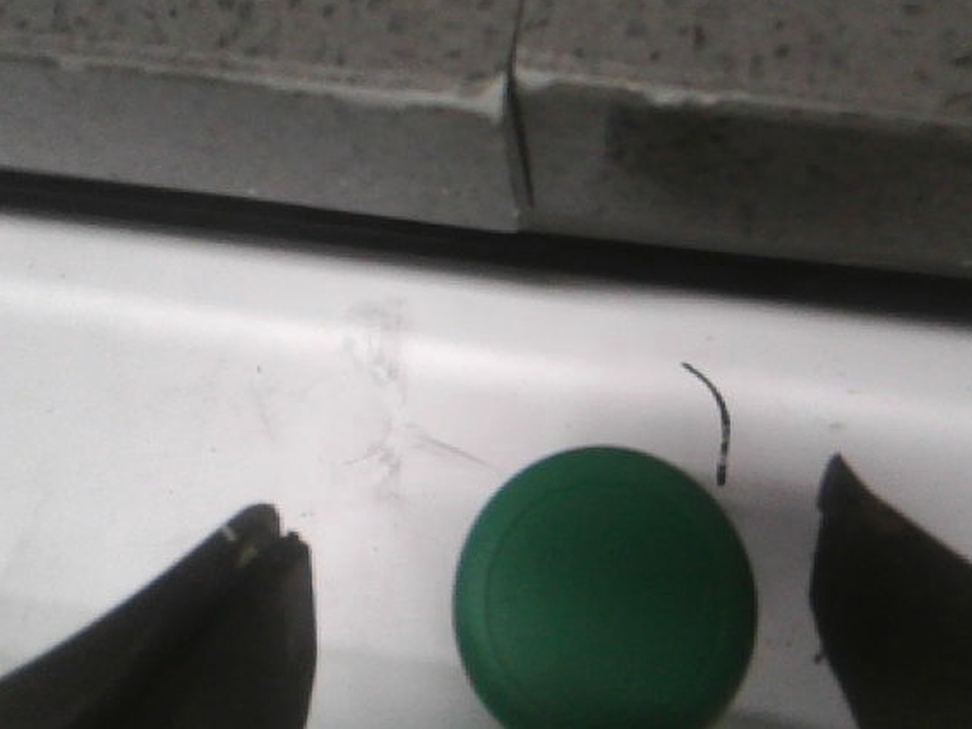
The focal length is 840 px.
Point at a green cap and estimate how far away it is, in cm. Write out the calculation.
Location: (604, 604)
Opposite edges: (453, 602), (756, 602)
Size in pixels = 756 - 453 = 303 px
True size ~ 3.8 cm
Depth = focal length * true size / size in pixels = 840 * 3.8 / 303 = 10.5 cm
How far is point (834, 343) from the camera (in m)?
0.19
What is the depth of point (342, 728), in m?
0.17
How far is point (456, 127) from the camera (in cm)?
11.1
